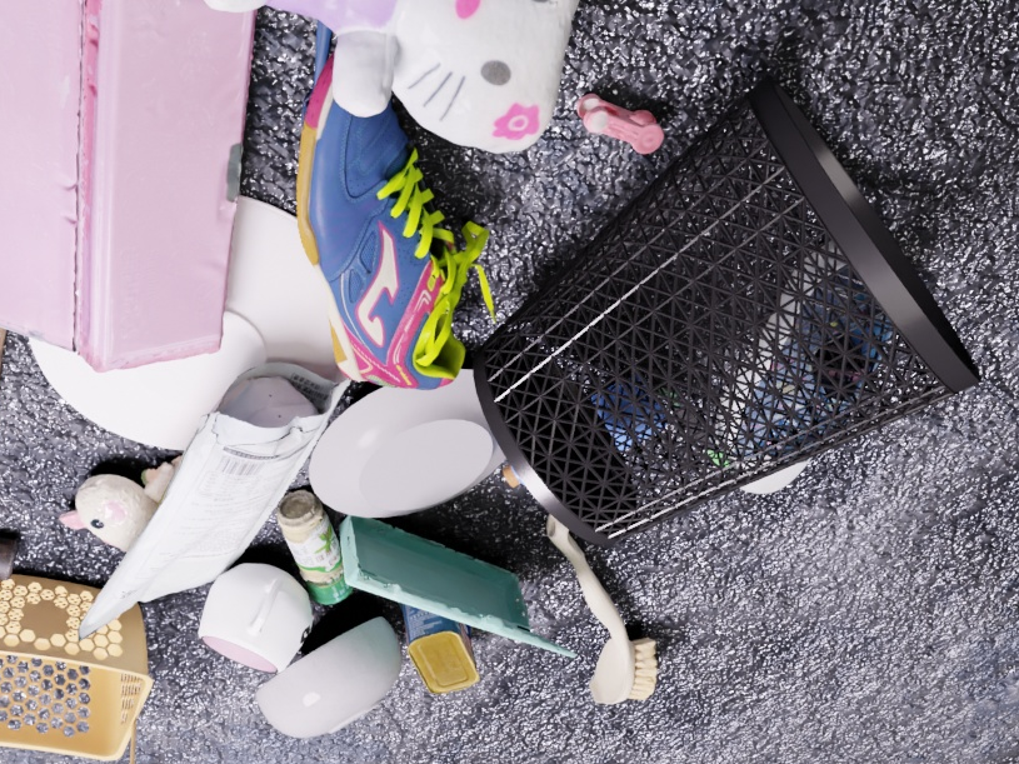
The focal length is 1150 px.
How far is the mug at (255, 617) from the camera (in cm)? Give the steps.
Edges: (208, 590), (308, 634)
Actual size parallel to the image plane ≈ 8.9 cm
Size in the image = √((308 - 208)² + (634 - 590)²) = 109 px
Depth = focal length × actual size / size in the image = 1150 × 8.9 / 109 = 93.9 cm
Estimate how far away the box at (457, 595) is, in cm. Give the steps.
Edges: (344, 574), (576, 654)
Actual size parallel to the image plane ≈ 20.2 cm
Size in the image = √((576 - 344)² + (654 - 574)²) = 245 px
Depth = focal length × actual size / size in the image = 1150 × 20.2 / 245 = 94.8 cm
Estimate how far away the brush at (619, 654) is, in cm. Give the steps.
Edges: (556, 518), (607, 704)
Actual size parallel to the image plane ≈ 17.8 cm
Size in the image = √((607 - 556)² + (704 - 518)²) = 193 px
Depth = focal length × actual size / size in the image = 1150 × 17.8 / 193 = 106.1 cm
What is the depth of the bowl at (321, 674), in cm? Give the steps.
Edges: (269, 722), (400, 646)
Actual size parallel to the image plane ≈ 13.4 cm
Size in the image = √((400 - 269)² + (722 - 646)²) = 151 px
Depth = focal length × actual size / size in the image = 1150 × 13.4 / 151 = 102.1 cm
